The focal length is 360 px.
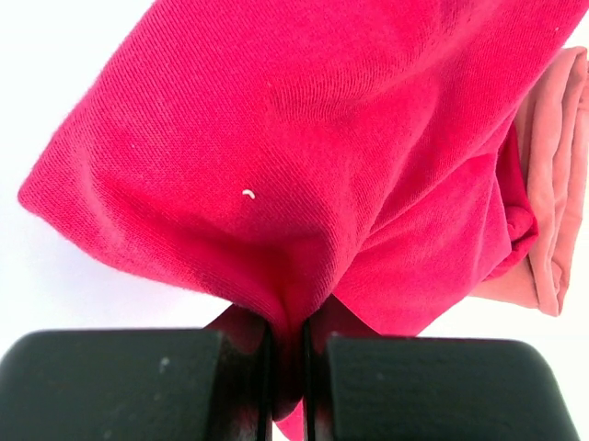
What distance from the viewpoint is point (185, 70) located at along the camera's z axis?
0.080m

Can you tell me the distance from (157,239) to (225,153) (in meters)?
0.025

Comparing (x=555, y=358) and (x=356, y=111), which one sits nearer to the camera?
(x=356, y=111)

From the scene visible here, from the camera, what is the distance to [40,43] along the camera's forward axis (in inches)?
7.30

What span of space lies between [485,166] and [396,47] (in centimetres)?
9.1

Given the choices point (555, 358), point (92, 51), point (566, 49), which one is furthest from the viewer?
point (555, 358)

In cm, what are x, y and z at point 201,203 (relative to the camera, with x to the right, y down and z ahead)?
(-2.3, -0.5, 8.7)

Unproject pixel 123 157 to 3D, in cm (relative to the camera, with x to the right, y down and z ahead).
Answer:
(-3.8, -1.5, 8.0)

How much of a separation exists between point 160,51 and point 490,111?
0.102 m

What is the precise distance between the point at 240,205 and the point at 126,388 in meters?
0.061

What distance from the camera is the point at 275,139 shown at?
0.283 feet

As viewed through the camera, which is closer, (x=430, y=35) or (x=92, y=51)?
(x=430, y=35)

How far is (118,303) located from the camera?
0.222 m

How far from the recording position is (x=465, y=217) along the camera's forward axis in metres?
0.164

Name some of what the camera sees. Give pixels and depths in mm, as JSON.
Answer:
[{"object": "folded pink t-shirt", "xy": [552, 201], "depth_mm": 261}]

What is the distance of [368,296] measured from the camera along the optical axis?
151 mm

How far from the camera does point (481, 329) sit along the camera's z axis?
338 mm

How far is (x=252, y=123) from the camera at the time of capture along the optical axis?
0.085m
